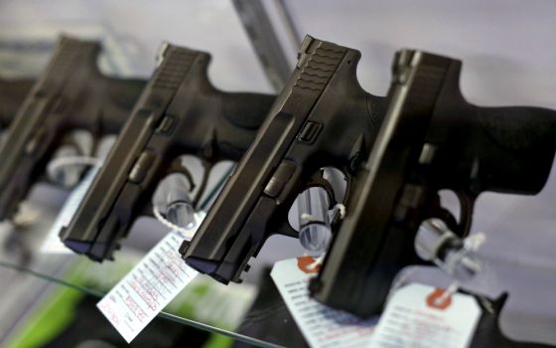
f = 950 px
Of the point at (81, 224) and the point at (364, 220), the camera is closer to the point at (364, 220).
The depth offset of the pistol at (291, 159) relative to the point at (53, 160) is -21.7 centimeters.
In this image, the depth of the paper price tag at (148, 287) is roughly 63.2 centimeters.
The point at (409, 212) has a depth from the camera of 56.2 centimeters.
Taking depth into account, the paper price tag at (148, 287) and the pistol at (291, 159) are 12.9 centimeters apart.
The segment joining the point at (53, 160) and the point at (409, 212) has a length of 38.2 centimeters.
